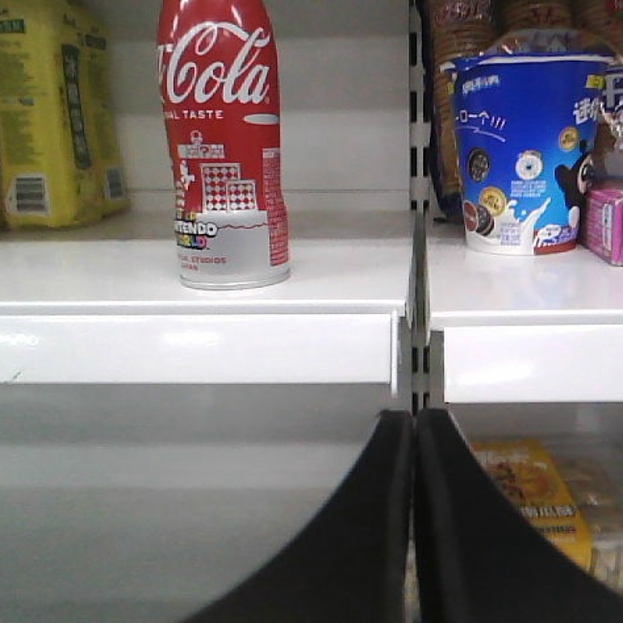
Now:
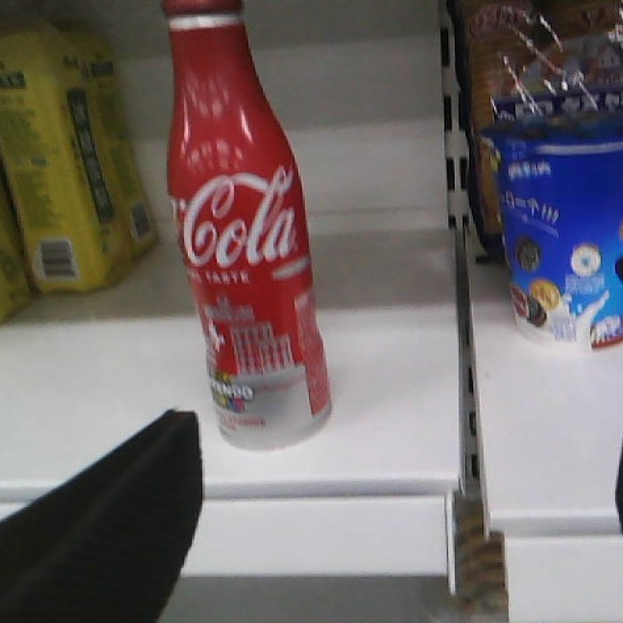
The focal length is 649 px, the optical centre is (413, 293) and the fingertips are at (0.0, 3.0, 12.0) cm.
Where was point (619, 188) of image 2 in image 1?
[558, 98]
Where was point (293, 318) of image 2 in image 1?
[260, 166]
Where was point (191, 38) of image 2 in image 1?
out of view
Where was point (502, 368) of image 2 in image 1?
[451, 262]
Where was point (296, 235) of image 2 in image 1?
[268, 89]
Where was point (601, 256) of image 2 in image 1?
[542, 162]
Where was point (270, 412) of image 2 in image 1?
[231, 251]
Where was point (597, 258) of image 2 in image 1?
[539, 163]
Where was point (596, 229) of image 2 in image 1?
[538, 136]
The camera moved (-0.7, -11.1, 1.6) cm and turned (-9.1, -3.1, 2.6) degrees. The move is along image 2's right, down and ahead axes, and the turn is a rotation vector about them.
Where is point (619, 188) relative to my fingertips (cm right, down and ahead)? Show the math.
Same point in image 1: (558, 98)
Lens distortion: small
With the camera's turn undone = (558, 98) rotated by (9.1, 3.1, -2.6) degrees = (594, -33)
Shift in y = -33 - 188 = -221 px
Pixels from centre = -33 - 293 = -326 px
Depth = (focal length · move down - pixels from centre · move ahead) / shift = (649 · (-11.1) - (-326) · 1.6) / (-221) = (-7203.9 - (-521.6)) / (-221) = -6682.3 / (-221) = 30.2 cm
Right of the camera = (x - centre x) · depth / focal length = (619 - 413) · 30.2 / 649 = 9.6 cm
Down from the camera = (y - centre y) · depth / focal length = (188 - 293) · 30.2 / 649 = -4.9 cm
Offset = (right, down, depth) - fingertips = (9.6, -4.9, 30.2) - (0.0, 3.0, 12.0) = (9.6, -7.9, 18.2) cm
Would the fingertips close on that exact spot? no
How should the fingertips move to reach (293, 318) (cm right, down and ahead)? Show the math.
Same point in image 1: (260, 166)
Lens distortion: small
With the camera's turn undone = (260, 166) rotated by (9.1, 3.1, -2.6) degrees = (283, 63)
Shift in y = 63 - 318 = -255 px
Pixels from centre = 63 - 293 = -230 px
Depth = (focal length · move down - pixels from centre · move ahead) / shift = (649 · (-11.1) - (-230) · 1.6) / (-255) = (-7203.9 - (-368)) / (-255) = -6835.9 / (-255) = 26.8 cm
Right of the camera = (x - centre x) · depth / focal length = (293 - 413) · 26.8 / 649 = -5.0 cm
Down from the camera = (y - centre y) · depth / focal length = (318 - 293) · 26.8 / 649 = 1.0 cm
Offset = (right, down, depth) - fingertips = (-5.0, 1.0, 26.8) - (0.0, 3.0, 12.0) = (-5.0, -2.0, 14.8) cm
Would the fingertips close on that exact spot? no
